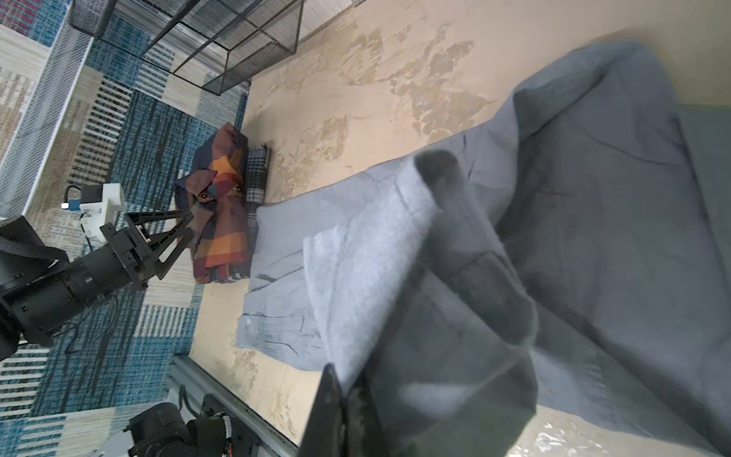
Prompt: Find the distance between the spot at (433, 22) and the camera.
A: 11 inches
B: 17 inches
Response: B

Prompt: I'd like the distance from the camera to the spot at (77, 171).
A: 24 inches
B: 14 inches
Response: A

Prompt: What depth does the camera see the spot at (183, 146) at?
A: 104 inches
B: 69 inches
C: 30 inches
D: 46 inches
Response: C

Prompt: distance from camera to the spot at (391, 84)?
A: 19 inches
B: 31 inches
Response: A

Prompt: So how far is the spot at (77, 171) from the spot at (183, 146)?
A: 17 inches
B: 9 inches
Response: B

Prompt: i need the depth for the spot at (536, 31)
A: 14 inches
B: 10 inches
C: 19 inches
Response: A

